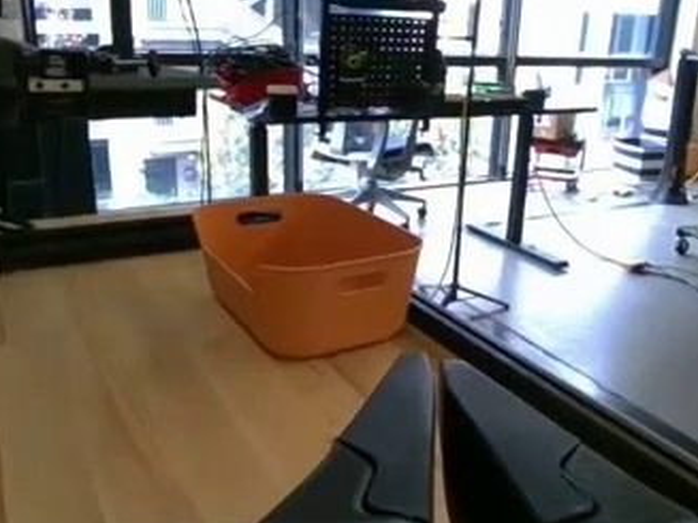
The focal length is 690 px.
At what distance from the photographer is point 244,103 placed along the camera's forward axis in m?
2.587

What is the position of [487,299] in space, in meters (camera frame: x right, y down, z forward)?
(0.602, 0.166, 2.958)

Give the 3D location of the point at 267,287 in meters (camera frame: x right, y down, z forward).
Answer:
(-0.058, 0.019, 0.505)

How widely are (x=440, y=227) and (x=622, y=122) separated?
2184mm

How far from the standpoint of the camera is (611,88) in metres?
4.990

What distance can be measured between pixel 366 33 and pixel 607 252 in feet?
6.071

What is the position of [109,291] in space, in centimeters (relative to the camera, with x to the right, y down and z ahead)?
(-22.3, 2.8, 65.8)

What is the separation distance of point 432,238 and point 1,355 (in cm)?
324.9

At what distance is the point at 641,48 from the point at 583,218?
5.807 ft

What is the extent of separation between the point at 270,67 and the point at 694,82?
9.171 ft

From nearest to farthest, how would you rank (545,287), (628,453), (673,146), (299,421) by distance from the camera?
(628,453)
(299,421)
(545,287)
(673,146)

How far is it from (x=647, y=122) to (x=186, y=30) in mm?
3423

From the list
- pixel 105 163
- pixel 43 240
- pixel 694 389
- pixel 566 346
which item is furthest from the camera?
pixel 105 163

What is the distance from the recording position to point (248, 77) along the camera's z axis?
2.706 metres

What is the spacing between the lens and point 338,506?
0.060 metres

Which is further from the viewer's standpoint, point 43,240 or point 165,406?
point 43,240

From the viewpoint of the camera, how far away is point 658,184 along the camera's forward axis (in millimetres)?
4530

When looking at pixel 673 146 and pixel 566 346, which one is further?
pixel 673 146

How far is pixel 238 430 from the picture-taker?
443mm

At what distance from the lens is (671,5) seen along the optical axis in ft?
16.434

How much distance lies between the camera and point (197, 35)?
3443 mm

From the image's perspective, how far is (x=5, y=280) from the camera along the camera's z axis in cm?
67.7
